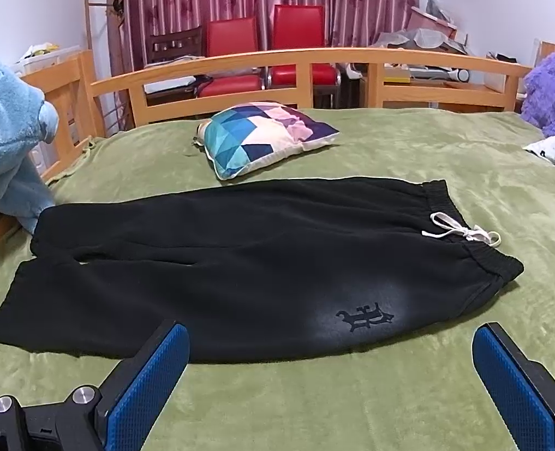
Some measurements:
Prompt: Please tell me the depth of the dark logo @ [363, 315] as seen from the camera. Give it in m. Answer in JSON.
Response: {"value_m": 0.431}

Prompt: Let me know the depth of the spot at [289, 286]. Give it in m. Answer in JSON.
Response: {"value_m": 0.482}

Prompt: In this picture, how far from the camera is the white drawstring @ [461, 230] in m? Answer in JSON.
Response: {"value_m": 0.532}

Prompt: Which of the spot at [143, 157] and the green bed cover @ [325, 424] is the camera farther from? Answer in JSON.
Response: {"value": "spot at [143, 157]"}

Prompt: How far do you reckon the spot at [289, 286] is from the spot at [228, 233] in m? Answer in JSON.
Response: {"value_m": 0.188}

